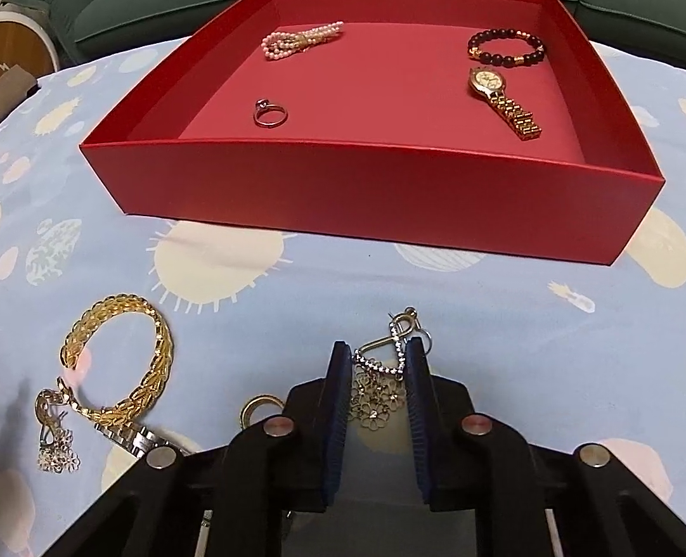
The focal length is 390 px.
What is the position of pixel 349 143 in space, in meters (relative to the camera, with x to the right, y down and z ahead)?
(0.001, -0.042, 0.116)

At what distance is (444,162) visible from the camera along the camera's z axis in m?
0.112

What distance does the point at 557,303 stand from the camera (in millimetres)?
129

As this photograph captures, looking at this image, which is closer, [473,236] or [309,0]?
[473,236]

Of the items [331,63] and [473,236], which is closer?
[473,236]

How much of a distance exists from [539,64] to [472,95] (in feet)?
0.246

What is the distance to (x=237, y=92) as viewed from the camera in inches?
9.40

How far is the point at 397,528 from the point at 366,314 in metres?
0.074

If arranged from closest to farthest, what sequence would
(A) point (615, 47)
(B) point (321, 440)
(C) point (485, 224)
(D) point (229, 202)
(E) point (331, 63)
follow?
(B) point (321, 440) < (C) point (485, 224) < (D) point (229, 202) < (E) point (331, 63) < (A) point (615, 47)

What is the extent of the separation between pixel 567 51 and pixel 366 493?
25.6cm

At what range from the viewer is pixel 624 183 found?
0.319 ft

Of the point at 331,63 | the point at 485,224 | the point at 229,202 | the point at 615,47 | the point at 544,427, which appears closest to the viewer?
the point at 544,427

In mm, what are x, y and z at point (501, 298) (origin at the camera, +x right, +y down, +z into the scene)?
(57, 8, 134)

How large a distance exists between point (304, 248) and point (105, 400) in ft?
0.346

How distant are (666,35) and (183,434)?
0.992 metres

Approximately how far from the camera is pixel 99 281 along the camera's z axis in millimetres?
165

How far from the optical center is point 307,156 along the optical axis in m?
0.124

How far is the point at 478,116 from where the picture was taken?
0.637 ft

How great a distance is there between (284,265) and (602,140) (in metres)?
0.153

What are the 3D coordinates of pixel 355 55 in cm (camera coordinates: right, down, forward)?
(0.6, -16.0, 24.9)

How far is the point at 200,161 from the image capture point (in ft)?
0.450

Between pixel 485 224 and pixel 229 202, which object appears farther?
pixel 229 202

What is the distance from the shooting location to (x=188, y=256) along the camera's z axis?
164 mm
